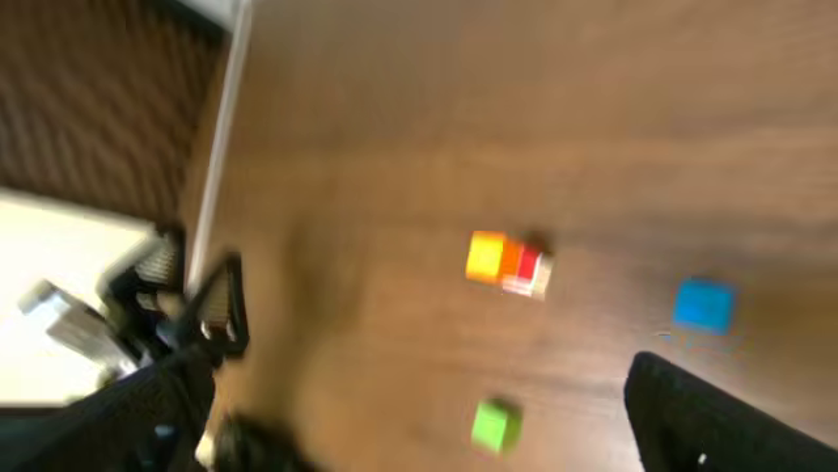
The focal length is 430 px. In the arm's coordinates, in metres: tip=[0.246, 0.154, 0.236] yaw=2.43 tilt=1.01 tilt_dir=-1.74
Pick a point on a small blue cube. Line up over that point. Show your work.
Small blue cube: pixel (703, 304)
Going straight down, the gripper lands at: (657, 383)
Gap right in the image ≈ 0.037 m
Gap up in the image ≈ 0.045 m
Image right, in the arm's axes = (cos(yaw), sin(yaw)) = (cos(2.43), sin(2.43)) = (-0.757, 0.653)
Image up, in the arm's axes = (-sin(yaw), cos(yaw)) = (-0.653, -0.757)
Move = gap right × image right + gap up × image up = 0.037 × (-0.757, 0.653) + 0.045 × (-0.653, -0.757) = (-0.057, -0.010) m
Target = tip + move = (0.246, 0.154) + (-0.057, -0.010) = (0.189, 0.144) m
Distance to move = √((-0.057)² + (-0.010)²) = 0.058 m
Already lined up (within 0.02 m)? 0.058 ≥ 0.02, so no
